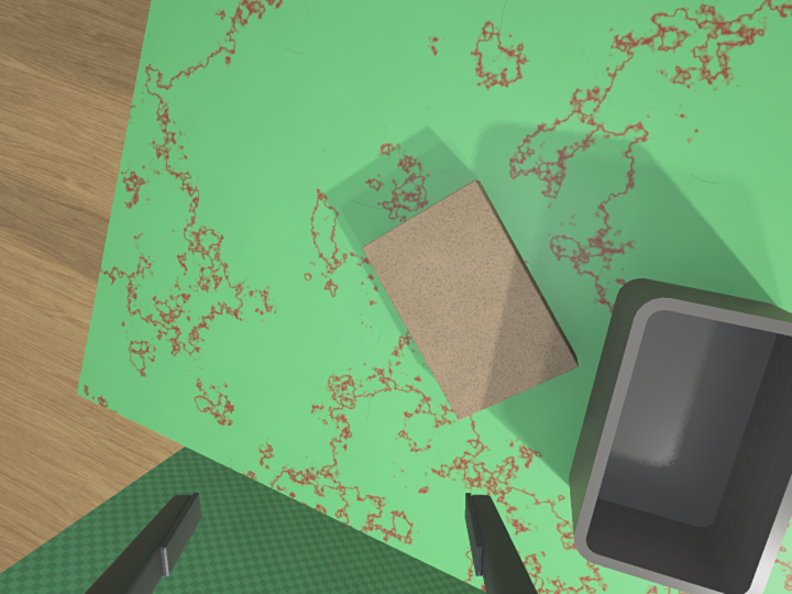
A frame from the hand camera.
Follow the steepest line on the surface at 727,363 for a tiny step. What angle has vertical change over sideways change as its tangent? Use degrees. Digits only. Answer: 0
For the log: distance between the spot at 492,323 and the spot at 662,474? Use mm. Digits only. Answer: 203
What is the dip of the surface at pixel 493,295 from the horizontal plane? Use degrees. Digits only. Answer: 0
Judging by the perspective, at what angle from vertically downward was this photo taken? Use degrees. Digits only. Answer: 18
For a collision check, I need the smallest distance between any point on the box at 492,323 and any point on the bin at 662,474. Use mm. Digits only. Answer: 20
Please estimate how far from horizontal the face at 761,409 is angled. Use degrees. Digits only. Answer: 90
